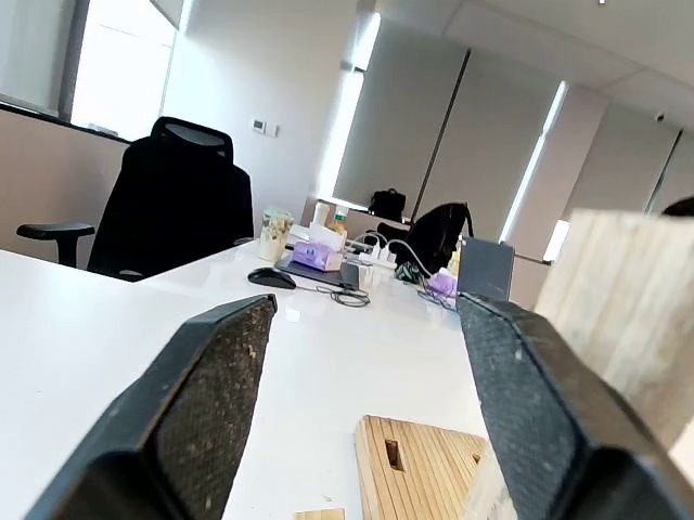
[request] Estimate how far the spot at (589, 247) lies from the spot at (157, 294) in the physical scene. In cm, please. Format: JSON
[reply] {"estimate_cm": 56.2}
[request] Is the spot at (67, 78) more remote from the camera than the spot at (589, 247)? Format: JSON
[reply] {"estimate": true}
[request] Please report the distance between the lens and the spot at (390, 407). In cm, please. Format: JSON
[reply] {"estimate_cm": 39.1}
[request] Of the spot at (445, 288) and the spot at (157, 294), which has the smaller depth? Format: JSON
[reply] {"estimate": "spot at (157, 294)"}
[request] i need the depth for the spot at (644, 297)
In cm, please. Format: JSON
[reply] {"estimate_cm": 7.4}
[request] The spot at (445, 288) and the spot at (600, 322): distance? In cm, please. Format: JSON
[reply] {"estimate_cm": 110.9}
